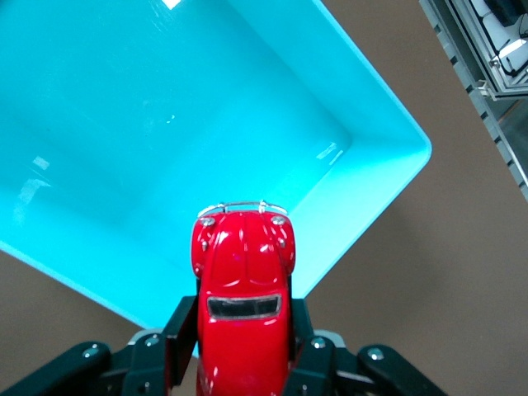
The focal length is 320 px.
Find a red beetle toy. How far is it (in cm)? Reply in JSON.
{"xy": [244, 289], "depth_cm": 13.0}
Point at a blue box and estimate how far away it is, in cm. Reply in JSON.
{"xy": [165, 123], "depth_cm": 28.6}
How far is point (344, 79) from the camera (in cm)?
25.2
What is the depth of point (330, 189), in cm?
31.6
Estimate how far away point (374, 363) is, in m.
0.101
